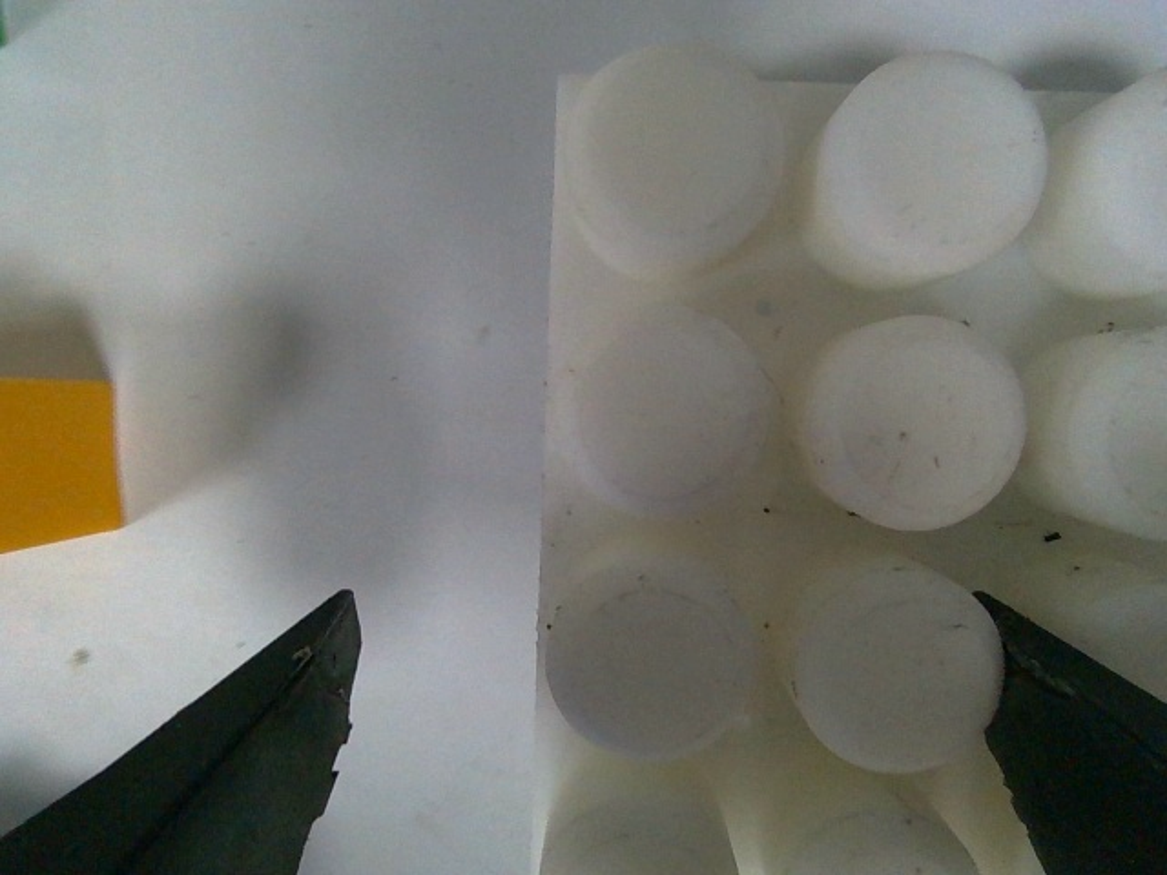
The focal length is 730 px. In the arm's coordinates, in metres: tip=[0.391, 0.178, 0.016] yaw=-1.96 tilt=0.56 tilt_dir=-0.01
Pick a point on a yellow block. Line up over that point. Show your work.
Yellow block: pixel (59, 442)
Where the gripper would land: (641, 609)
Gap right in the image ~ -0.110 m
Gap up in the image ~ 0.021 m
Image right, in the arm's axes = (cos(yaw), sin(yaw)) = (cos(-1.96), sin(-1.96)) = (-0.379, -0.925)
Image up, in the arm's axes = (-sin(yaw), cos(yaw)) = (0.925, -0.379)
Move = gap right * image right + gap up * image up = -0.110 * (-0.379, -0.925) + 0.021 * (0.925, -0.379) = (0.061, 0.094) m
Goal = tip + move = (0.391, 0.178) + (0.061, 0.094) = (0.452, 0.272) m
Length of the move = sqrt(0.061**2 + 0.094**2) = 0.112 m
Lined up to begin with (within 0.02 m)? 0.112 >= 0.02, so no
